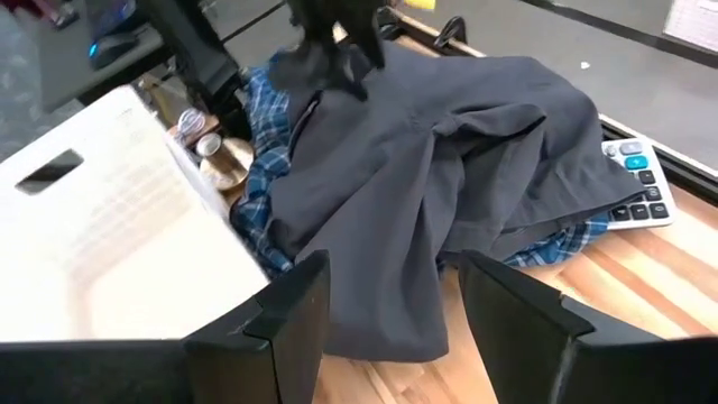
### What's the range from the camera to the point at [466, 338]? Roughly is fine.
Around 40 cm.

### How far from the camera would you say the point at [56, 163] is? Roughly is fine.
Around 48 cm.

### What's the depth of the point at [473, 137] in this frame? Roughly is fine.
Around 39 cm.

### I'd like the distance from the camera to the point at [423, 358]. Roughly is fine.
Around 33 cm.

